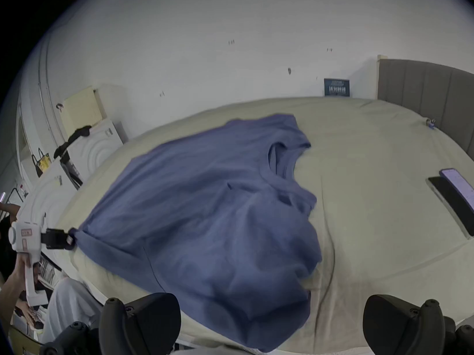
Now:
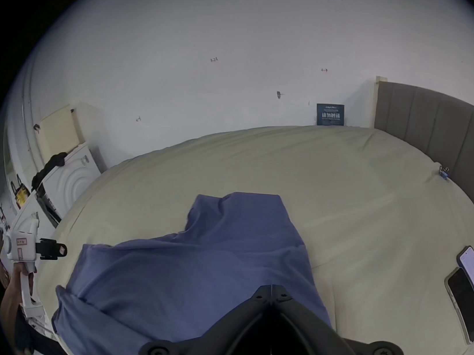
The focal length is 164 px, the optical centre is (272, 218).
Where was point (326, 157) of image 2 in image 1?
[325, 109]
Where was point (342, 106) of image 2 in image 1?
[347, 81]
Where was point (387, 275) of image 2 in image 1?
[365, 161]
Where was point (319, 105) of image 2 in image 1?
[326, 80]
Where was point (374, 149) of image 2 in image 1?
[369, 107]
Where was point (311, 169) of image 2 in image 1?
[310, 114]
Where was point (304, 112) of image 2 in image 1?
[313, 86]
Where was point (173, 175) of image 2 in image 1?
[197, 127]
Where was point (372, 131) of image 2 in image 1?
[374, 100]
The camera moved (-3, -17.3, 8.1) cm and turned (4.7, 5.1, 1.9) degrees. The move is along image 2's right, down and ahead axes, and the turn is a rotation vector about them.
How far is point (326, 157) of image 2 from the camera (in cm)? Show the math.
Same point in image 1: (325, 109)
Lens distortion: too large to triangulate
Estimated depth ~ 46.0 cm
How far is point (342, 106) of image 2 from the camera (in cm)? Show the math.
Same point in image 1: (347, 81)
Lens distortion: too large to triangulate
Estimated depth ~ 78.9 cm
